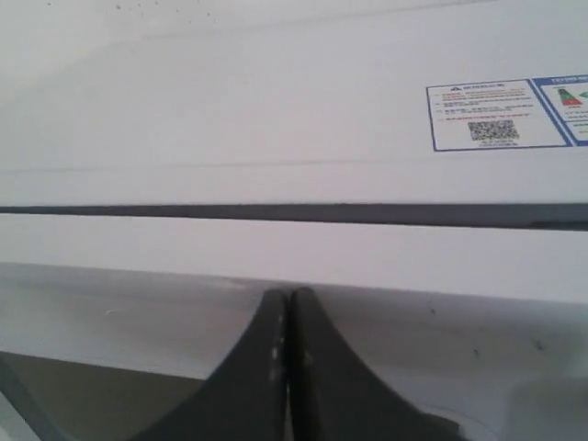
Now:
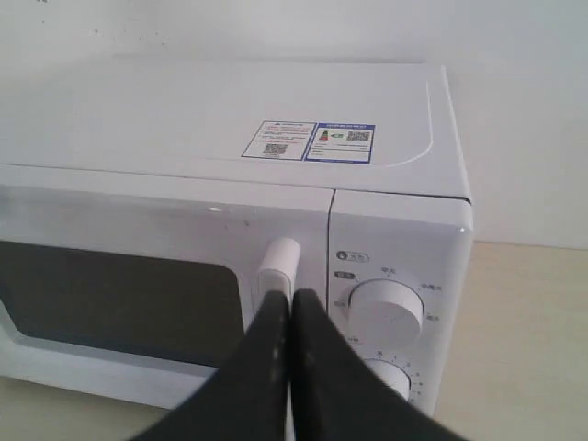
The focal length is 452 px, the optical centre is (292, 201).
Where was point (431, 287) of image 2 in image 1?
out of view
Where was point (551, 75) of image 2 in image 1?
out of view
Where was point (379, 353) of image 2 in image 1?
out of view
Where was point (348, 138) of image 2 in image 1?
out of view
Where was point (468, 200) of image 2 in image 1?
out of view
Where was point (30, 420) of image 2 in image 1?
out of view
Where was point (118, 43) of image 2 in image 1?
[148, 20]
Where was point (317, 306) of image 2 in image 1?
on the gripper
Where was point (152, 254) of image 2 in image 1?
hidden
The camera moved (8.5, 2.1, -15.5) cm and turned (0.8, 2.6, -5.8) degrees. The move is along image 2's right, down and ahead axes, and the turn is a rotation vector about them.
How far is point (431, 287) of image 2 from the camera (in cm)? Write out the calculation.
In image 1: out of view, so can't triangulate
Depth by eye ≈ 27.3 cm
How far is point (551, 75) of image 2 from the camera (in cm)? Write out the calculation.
In image 1: out of view, so can't triangulate
Depth by eye ≈ 49.5 cm
